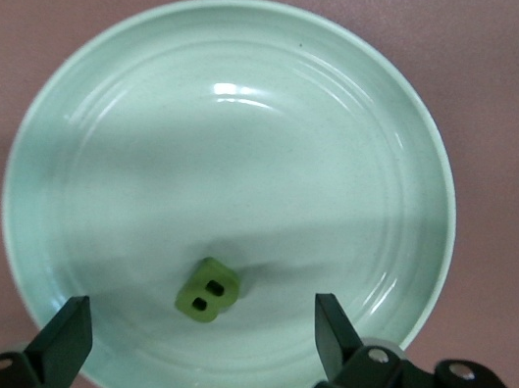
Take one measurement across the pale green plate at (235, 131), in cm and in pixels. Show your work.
True size ≈ 19.2 cm
Edge pixels: (4, 197), (453, 197)
Size in pixels = 453 − 4 = 449 px
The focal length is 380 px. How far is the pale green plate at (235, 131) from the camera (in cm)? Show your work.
Depth = focal length × true size ÷ size in pixels = 380 × 19.2 ÷ 449 = 16.2 cm
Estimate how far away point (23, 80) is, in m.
0.18
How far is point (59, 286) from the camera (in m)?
0.18
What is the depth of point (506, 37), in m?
0.17
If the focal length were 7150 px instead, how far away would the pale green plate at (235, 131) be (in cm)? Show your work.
Depth = focal length × true size ÷ size in pixels = 7150 × 19.2 ÷ 449 = 305.7 cm
